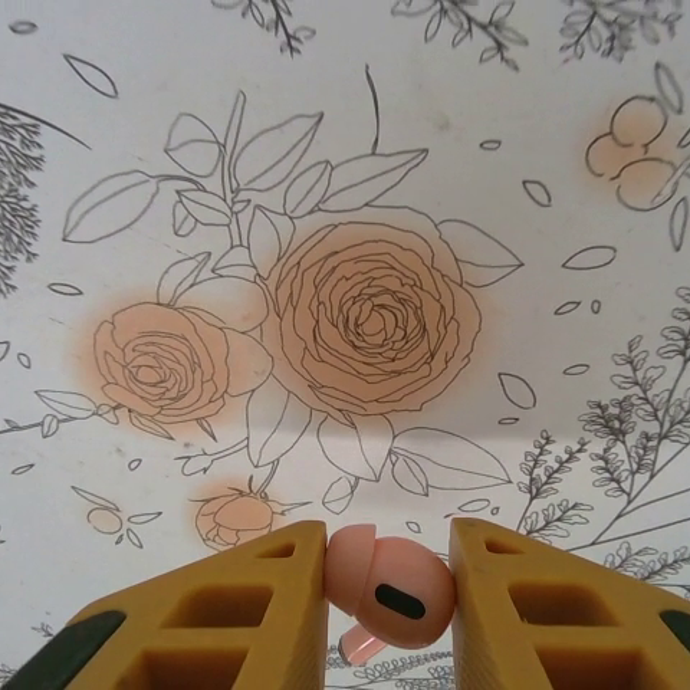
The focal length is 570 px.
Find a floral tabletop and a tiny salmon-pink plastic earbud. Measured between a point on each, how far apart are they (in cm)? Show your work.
Floral tabletop: pixel (643, 288), depth ≈ 9.8 cm
Tiny salmon-pink plastic earbud: pixel (394, 585), depth ≈ 8.2 cm
Offset in the image plane ≈ 6.2 cm
Depth offset = 9.8 − 8.2 = 1.6 cm
Total distance = √(offset in the image plane² + depth offset²) = √(6.2² + 1.6²) = 6.4 cm
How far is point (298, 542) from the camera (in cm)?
8.3
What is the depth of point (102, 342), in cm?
10.7
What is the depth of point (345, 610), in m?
0.086
